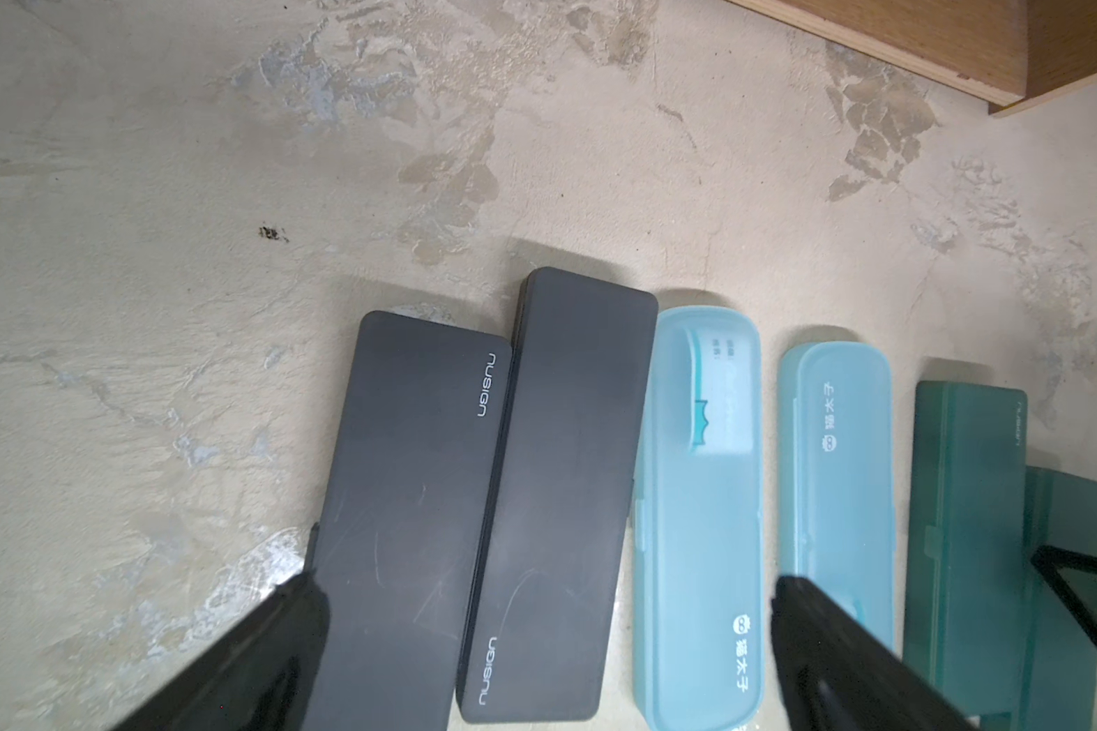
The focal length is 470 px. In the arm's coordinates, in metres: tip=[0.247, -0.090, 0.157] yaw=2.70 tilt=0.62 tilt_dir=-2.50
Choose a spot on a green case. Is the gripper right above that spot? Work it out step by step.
Green case: pixel (967, 478)
Where the gripper would land: (469, 475)
Offset right in the image ~ 0.316 m
Offset up in the image ~ -0.023 m
Image right, in the arm's axes = (cos(yaw), sin(yaw)) = (cos(2.70), sin(2.70)) = (-0.904, 0.427)
Image up, in the arm's axes = (-sin(yaw), cos(yaw)) = (-0.427, -0.904)
Move = offset right * image right + offset up * image up = 0.316 * (-0.904, 0.427) + (-0.023) * (-0.427, -0.904) = (-0.276, 0.156) m
Goal = tip + move = (0.247, -0.090) + (-0.276, 0.156) = (-0.029, 0.066) m
Length of the move = sqrt((-0.276)**2 + 0.156**2) = 0.317 m
Lined up (within 0.02 m)? 0.317 >= 0.02, so no
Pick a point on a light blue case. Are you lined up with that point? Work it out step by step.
Light blue case: pixel (837, 501)
Where the gripper would land: (469, 475)
Offset right in the image ~ 0.219 m
Offset up in the image ~ -0.030 m
Image right, in the arm's axes = (cos(yaw), sin(yaw)) = (cos(2.70), sin(2.70)) = (-0.904, 0.427)
Image up, in the arm's axes = (-sin(yaw), cos(yaw)) = (-0.427, -0.904)
Move = offset right * image right + offset up * image up = 0.219 * (-0.904, 0.427) + (-0.030) * (-0.427, -0.904) = (-0.185, 0.121) m
Goal = tip + move = (0.247, -0.090) + (-0.185, 0.121) = (0.062, 0.031) m
Length of the move = sqrt((-0.185)**2 + 0.121**2) = 0.221 m
Lined up (within 0.02 m)? 0.221 >= 0.02, so no
